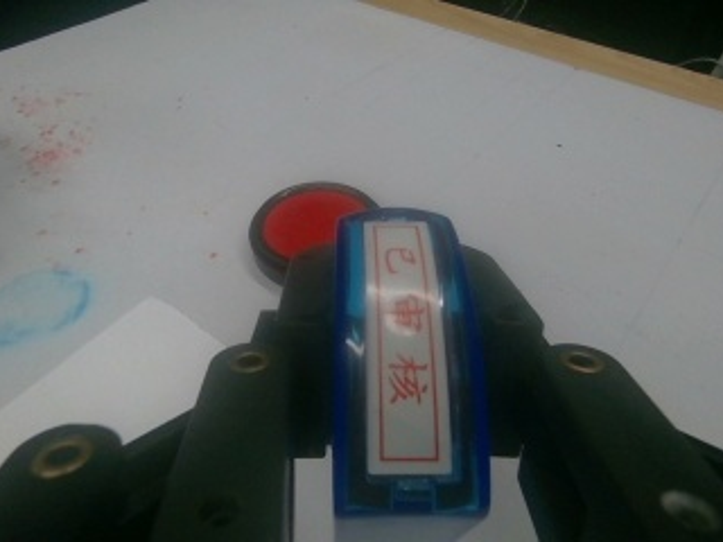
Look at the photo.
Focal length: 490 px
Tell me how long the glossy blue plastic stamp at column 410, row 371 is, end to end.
5.2 centimetres
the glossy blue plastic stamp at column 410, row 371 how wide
2.3 centimetres
